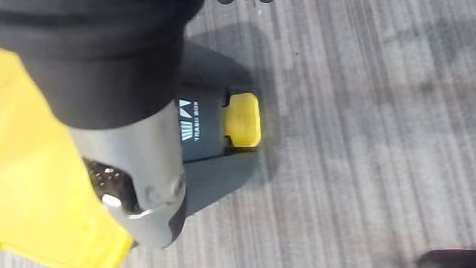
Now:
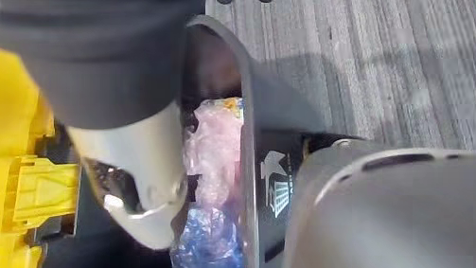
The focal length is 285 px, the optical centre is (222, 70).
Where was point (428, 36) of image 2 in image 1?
[318, 9]
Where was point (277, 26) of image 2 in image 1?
[209, 7]
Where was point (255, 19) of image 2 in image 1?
hidden
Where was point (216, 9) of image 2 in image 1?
out of view
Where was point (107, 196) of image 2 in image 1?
on the gripper
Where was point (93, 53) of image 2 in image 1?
on the gripper
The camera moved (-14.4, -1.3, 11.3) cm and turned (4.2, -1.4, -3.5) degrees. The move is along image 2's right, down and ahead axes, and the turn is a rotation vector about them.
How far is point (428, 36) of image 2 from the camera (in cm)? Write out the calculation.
Match in image 1: (318, 9)
Lens distortion: small
Without the rotation = (318, 9) rotated by (-4.2, 1.4, 3.5) degrees = (328, 36)
Shift in x = 328 - 428 = -100 px
Pixels from centre = 328 - 222 = 106 px
Depth = (focal length * move right - pixels from centre * move ahead) / shift = (285 * (-14.4) - 106 * 11.3) / (-100) = (-4104 - 1197.8) / (-100) = -5301.8 / (-100) = 53.0 cm
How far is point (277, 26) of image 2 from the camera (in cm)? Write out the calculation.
Match in image 1: (209, 7)
Lens distortion: small
Without the rotation = (209, 7) rotated by (-4.2, 1.4, 3.5) degrees = (219, 28)
Shift in x = 219 - 277 = -58 px
Pixels from centre = 219 - 222 = -3 px
Depth = (focal length * move right - pixels from centre * move ahead) / shift = (285 * (-14.4) - (-3) * 11.3) / (-58) = (-4104 - (-33.9)) / (-58) = -4070.1 / (-58) = 70.2 cm
